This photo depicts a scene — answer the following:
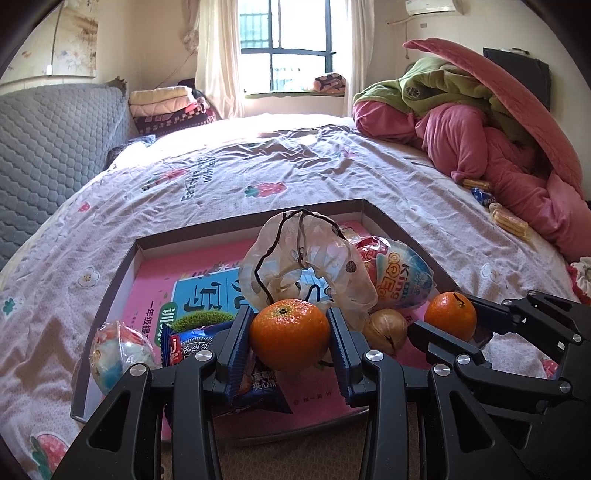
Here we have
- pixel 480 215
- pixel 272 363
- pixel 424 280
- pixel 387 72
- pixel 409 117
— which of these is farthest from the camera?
pixel 387 72

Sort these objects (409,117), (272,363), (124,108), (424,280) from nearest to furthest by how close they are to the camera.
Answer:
(272,363) → (424,280) → (409,117) → (124,108)

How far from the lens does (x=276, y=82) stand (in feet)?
8.699

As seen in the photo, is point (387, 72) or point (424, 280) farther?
point (387, 72)

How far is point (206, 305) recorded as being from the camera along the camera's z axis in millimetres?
191

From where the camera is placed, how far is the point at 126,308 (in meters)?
0.185

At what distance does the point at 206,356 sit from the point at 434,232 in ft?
0.962

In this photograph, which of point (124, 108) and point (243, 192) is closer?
point (243, 192)

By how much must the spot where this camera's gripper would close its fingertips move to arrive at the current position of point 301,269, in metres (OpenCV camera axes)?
(0.007, -0.024, 0.027)

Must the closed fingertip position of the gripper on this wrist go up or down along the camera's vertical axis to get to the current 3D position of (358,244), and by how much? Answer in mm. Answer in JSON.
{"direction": "up", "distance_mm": 42}

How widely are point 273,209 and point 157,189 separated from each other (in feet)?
0.902

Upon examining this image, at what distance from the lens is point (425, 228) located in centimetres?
27.0

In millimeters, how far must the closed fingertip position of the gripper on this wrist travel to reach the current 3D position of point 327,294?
32

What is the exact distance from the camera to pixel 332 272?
14.0 cm

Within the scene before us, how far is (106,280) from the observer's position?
0.214m

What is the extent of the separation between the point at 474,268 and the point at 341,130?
2.417 feet

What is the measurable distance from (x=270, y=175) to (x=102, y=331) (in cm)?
39.5

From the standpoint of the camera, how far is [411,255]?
150 mm

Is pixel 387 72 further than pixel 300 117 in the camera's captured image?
Yes

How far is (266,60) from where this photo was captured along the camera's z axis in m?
2.386

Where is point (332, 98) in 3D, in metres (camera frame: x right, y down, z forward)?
(0.516, -1.970, 2.377)

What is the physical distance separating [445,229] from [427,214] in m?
0.045

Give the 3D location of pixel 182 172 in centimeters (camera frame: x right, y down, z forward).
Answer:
(-26.0, -19.3, 47.5)

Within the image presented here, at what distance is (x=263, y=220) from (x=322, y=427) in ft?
0.737

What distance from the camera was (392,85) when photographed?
708mm

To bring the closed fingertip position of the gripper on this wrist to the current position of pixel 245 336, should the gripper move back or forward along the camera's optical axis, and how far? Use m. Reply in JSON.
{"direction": "back", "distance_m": 0.033}

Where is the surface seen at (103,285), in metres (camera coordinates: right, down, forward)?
(-0.231, 0.040, 0.208)
